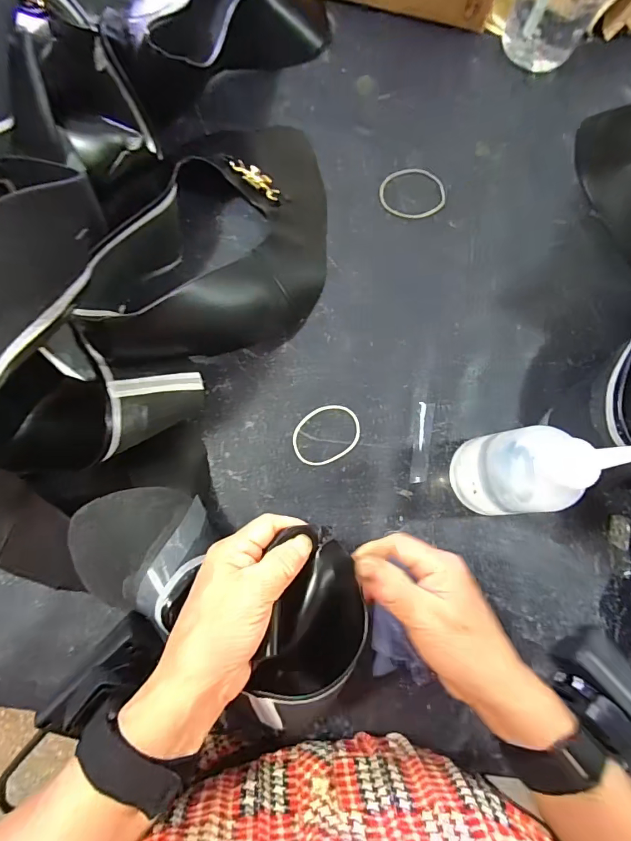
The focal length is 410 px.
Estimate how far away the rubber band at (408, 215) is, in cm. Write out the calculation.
Opposite edges: (378, 194), (446, 194)
True size ≈ 6.5 cm
Size in pixels = 446 − 378 = 68 px
Depth = focal length × true size ÷ size in pixels = 410 × 6.5 ÷ 68 = 39.2 cm
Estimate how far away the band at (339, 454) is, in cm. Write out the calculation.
Opposite edges: (292, 436), (360, 436)
True size ≈ 5.8 cm
Size in pixels = 360 − 292 = 68 px
Depth = focal length × true size ÷ size in pixels = 410 × 5.8 ÷ 68 = 35.0 cm
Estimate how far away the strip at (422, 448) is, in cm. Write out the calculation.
Opposite edges: (426, 402), (417, 484)
True size ≈ 7.1 cm
Size in pixels = √((426 − 417)² + (484 − 402)²) = 82 px
Depth = focal length × true size ÷ size in pixels = 410 × 7.1 ÷ 82 = 35.5 cm
